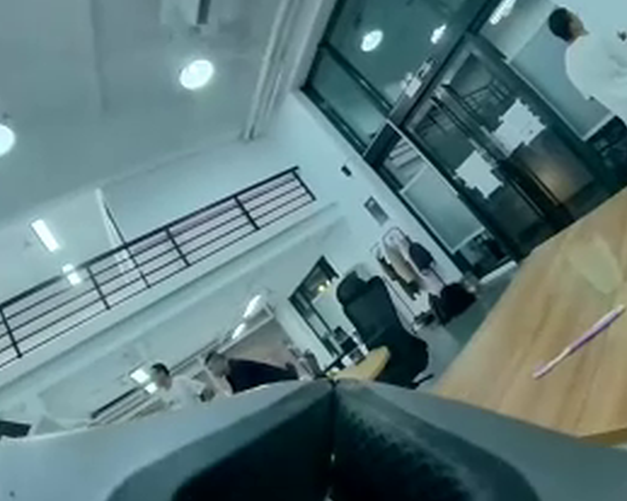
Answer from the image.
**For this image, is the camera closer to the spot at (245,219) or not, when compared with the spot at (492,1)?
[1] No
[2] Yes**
1

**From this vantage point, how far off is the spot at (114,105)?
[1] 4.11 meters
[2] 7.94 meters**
1

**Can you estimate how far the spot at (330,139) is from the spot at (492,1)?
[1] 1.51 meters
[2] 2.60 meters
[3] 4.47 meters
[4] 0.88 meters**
2

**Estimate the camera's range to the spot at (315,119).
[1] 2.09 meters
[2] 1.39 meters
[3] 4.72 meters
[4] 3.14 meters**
3

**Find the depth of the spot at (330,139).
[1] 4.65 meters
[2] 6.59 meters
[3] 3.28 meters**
1

